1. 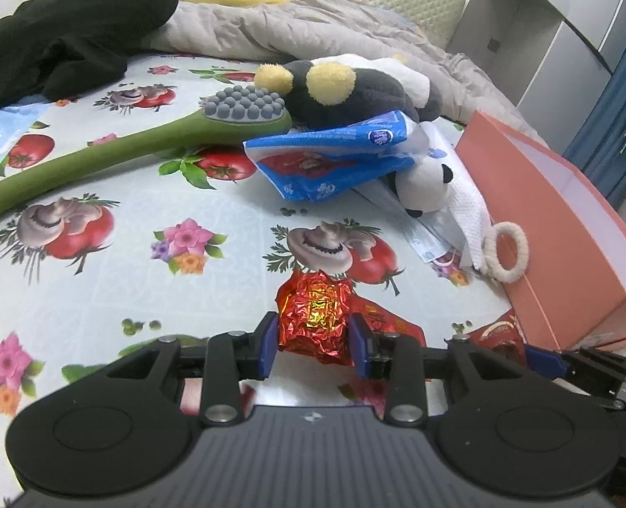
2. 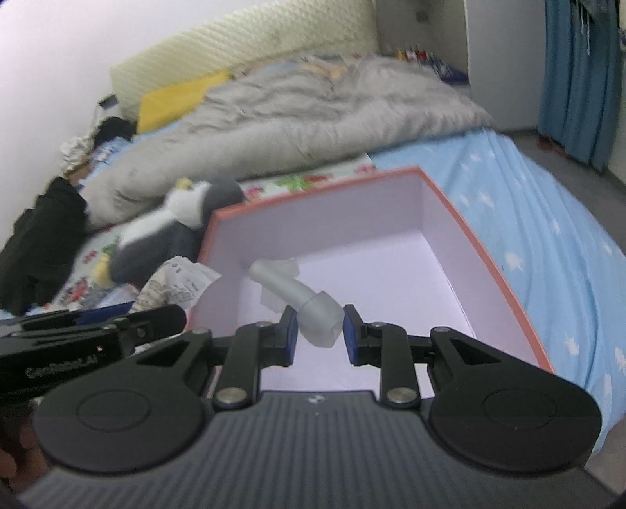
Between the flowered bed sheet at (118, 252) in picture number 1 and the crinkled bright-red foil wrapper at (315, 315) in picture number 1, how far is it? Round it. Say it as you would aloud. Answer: sixteen centimetres
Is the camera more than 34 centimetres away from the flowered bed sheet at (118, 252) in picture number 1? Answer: no
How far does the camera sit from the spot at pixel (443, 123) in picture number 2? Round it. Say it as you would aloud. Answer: sixty-six centimetres
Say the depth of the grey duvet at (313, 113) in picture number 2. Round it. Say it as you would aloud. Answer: seventy-seven centimetres
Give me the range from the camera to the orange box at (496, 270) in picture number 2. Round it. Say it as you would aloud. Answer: twenty-three centimetres
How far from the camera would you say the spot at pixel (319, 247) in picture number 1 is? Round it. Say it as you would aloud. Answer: twenty-seven centimetres
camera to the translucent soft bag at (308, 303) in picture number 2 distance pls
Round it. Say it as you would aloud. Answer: fourteen centimetres
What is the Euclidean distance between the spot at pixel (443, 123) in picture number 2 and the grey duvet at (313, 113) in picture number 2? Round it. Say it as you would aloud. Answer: thirty-six centimetres
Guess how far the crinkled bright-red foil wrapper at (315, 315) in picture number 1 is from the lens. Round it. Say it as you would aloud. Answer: fifteen centimetres
